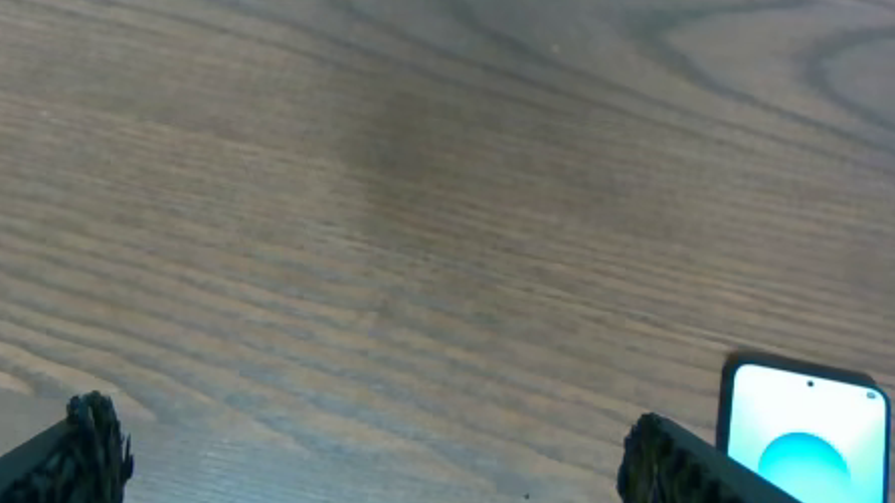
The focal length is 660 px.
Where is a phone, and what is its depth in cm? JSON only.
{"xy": [803, 415], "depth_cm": 30.0}
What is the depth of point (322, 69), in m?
0.344
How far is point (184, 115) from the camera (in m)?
0.337
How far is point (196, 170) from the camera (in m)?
0.330
